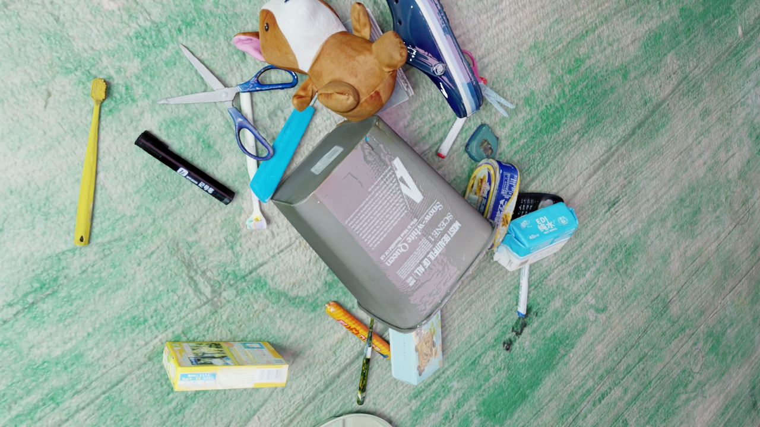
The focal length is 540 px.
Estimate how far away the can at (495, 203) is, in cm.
88.3
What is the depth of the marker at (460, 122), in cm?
86.3
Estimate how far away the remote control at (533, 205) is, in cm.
97.3
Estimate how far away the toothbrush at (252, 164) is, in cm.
70.1
